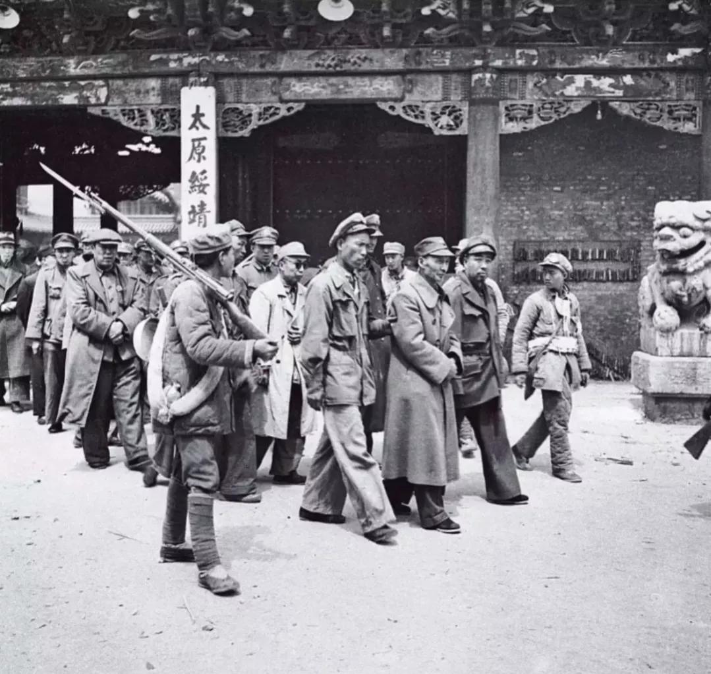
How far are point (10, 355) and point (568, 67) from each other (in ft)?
26.3

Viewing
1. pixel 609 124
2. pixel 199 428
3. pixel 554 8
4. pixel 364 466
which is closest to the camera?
pixel 199 428

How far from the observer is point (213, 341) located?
425 centimetres

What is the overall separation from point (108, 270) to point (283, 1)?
588 centimetres

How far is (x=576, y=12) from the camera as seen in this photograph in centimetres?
1147

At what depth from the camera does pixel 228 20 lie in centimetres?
1164

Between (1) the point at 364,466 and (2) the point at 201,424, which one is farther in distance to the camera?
(1) the point at 364,466

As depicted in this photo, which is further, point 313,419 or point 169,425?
point 313,419

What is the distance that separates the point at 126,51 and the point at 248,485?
8.22 m

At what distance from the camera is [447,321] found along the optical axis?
18.6 ft

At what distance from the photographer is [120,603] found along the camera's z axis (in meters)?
4.13

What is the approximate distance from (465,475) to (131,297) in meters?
3.10

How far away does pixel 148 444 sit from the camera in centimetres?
802

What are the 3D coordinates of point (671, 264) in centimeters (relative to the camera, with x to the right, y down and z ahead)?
(332, -76, 908)

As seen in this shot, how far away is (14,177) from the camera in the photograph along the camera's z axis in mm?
15828

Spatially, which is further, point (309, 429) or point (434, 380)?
point (309, 429)

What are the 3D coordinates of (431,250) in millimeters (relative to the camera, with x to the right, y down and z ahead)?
(490, -555, 5531)

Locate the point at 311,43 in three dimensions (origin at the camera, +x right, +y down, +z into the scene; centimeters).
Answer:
(-61, -405, 1191)

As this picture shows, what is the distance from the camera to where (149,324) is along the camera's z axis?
495cm

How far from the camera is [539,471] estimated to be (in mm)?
7055

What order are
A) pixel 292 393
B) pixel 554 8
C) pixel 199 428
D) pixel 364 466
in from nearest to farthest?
1. pixel 199 428
2. pixel 364 466
3. pixel 292 393
4. pixel 554 8

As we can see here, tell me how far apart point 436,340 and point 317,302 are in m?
0.86

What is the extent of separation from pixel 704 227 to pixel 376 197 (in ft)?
22.0
